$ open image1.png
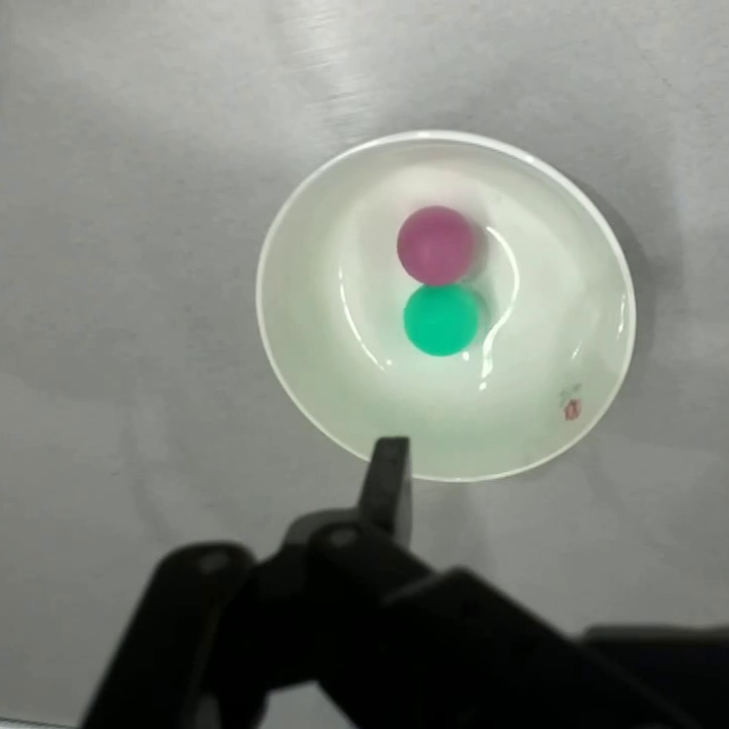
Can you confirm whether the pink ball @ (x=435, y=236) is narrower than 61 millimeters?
yep
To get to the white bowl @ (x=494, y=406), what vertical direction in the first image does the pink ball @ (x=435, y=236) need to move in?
down
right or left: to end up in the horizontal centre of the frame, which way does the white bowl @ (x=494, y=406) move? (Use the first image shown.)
left
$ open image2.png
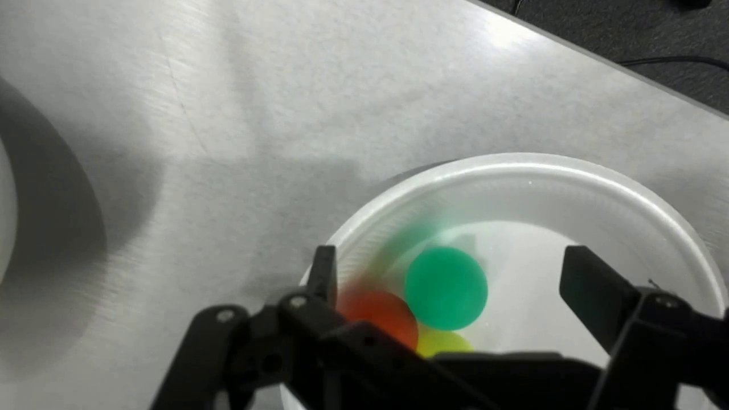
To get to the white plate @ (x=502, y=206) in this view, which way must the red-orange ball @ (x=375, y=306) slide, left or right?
right
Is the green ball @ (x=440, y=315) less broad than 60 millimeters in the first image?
yep
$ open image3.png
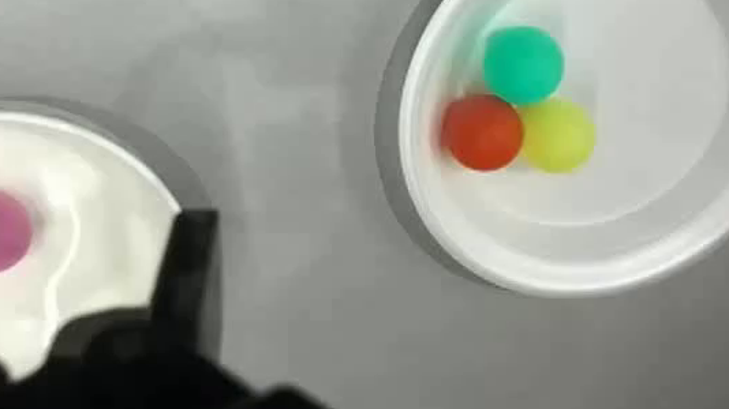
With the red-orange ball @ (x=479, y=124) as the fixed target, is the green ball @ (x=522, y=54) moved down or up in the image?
down
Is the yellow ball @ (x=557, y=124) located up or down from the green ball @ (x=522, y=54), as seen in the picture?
down
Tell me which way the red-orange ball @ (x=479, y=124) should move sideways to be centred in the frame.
left
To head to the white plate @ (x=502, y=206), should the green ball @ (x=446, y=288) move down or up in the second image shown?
up
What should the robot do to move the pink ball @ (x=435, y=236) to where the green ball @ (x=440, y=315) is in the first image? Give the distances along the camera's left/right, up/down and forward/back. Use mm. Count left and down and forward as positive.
(-2, 39, 2)
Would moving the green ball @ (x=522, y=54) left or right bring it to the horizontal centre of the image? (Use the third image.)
left
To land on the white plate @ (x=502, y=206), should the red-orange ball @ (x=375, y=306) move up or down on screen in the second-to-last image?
up
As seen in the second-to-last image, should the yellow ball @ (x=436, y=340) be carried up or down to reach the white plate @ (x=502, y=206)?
up
